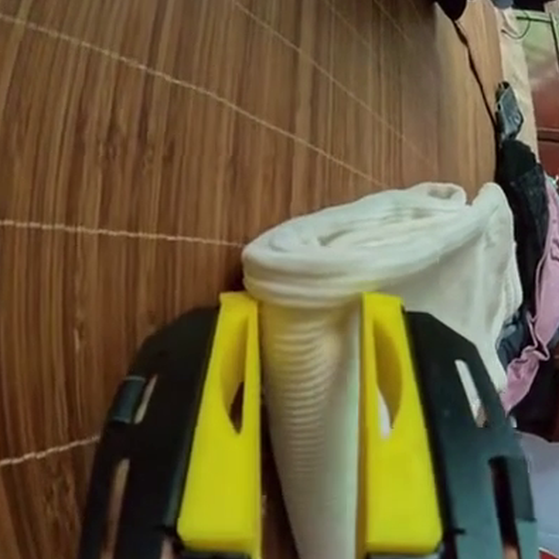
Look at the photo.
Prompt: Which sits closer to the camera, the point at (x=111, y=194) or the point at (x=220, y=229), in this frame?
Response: point at (x=111, y=194)

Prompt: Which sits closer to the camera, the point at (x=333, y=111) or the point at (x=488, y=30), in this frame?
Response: point at (x=333, y=111)

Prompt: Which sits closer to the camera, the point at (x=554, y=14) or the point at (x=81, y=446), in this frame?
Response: point at (x=81, y=446)

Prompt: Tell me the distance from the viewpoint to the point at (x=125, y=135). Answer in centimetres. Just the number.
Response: 13.0

